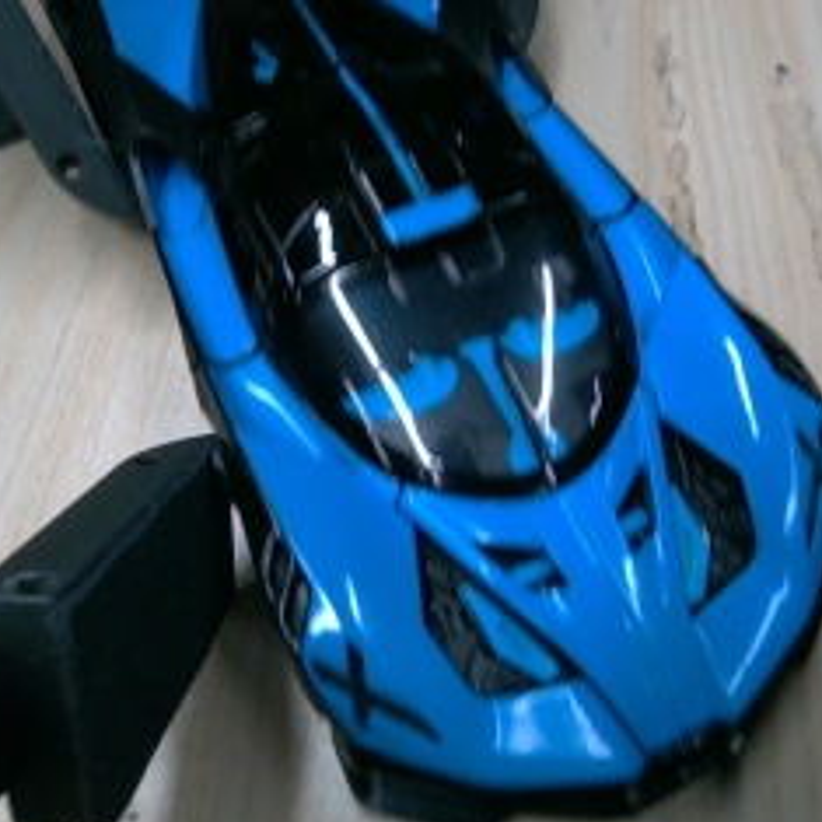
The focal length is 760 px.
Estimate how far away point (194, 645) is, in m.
0.078
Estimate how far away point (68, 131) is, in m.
0.110
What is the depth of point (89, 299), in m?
0.127
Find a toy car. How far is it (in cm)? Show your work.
Pixel: (529, 428)
Opposite edges: (236, 443), (710, 273)
Span in the image = √((710 - 236)² + (443 - 273)²) = 504 px
Real span ≈ 6.2 cm
Depth = focal length · real span / span in the image = 760 · 6.2 / 504 = 9.3 cm
